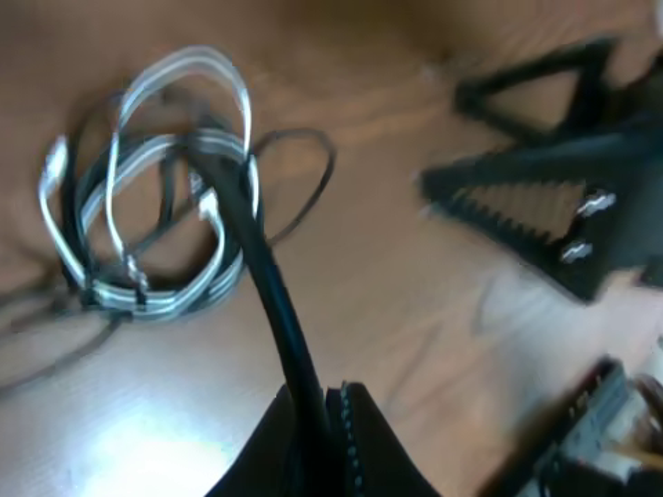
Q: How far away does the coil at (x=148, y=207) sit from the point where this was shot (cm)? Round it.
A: 29 centimeters
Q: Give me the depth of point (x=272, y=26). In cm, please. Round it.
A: 34 centimeters
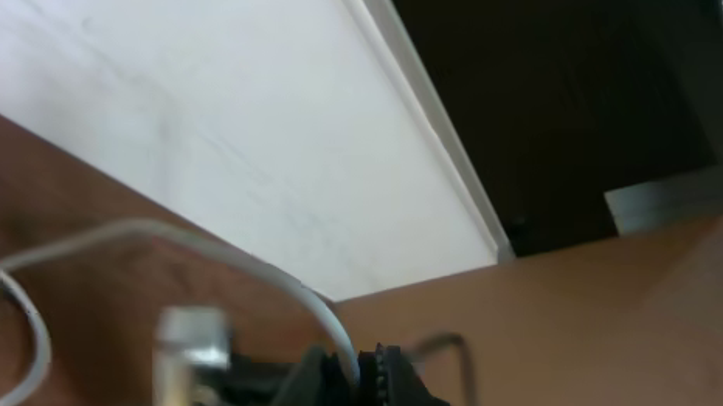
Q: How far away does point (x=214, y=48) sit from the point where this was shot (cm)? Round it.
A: 44 centimeters
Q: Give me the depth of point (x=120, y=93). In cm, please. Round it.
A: 47 centimeters
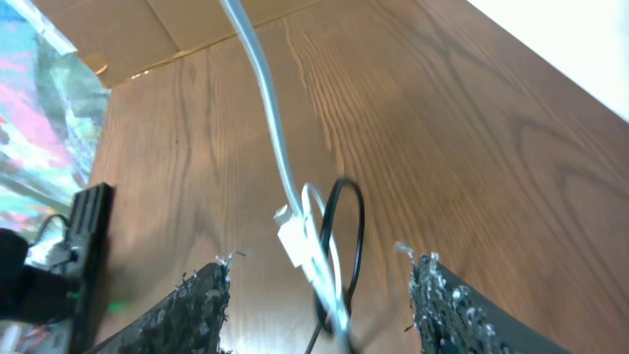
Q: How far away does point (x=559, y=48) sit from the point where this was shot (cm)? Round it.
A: 44 centimeters
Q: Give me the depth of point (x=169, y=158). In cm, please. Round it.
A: 57 centimeters
